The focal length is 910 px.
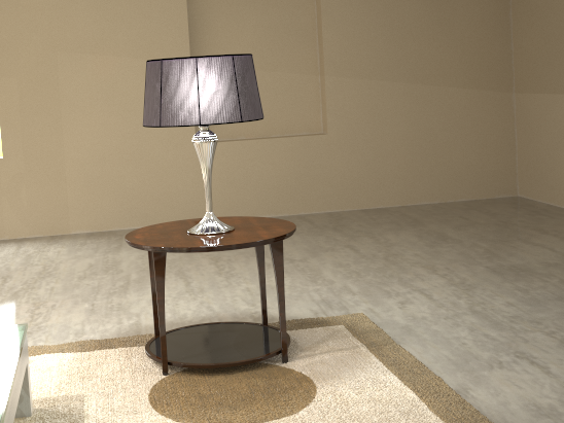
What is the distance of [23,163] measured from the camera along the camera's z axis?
6.64 m

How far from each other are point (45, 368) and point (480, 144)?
4682 mm

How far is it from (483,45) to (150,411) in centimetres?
505

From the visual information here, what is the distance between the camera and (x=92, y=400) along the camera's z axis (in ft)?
10.5

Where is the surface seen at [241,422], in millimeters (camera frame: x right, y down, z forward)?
(-132, 669, 2953)

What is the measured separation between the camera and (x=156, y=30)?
264 inches

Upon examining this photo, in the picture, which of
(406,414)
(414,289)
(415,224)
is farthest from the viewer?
(415,224)

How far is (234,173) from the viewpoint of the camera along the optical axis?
6976 mm

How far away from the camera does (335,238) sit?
607 cm

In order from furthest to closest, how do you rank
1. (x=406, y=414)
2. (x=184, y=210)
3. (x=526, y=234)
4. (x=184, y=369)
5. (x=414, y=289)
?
(x=184, y=210) → (x=526, y=234) → (x=414, y=289) → (x=184, y=369) → (x=406, y=414)

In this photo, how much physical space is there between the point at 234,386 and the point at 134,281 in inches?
76.4

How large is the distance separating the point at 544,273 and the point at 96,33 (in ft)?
12.0

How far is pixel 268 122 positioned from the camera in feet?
23.4

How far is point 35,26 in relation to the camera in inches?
257

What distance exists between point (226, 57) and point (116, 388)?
127 centimetres

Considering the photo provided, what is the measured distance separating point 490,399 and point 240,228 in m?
1.12

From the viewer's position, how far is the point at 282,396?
316cm

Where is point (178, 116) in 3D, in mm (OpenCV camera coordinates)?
(-379, -347, 3314)

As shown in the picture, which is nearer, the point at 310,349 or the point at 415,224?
the point at 310,349

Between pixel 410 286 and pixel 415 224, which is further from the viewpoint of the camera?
pixel 415 224

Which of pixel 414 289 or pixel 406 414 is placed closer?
pixel 406 414

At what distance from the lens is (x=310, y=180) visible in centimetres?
711

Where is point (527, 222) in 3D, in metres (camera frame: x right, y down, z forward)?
(1.64, 0.07, 6.27)
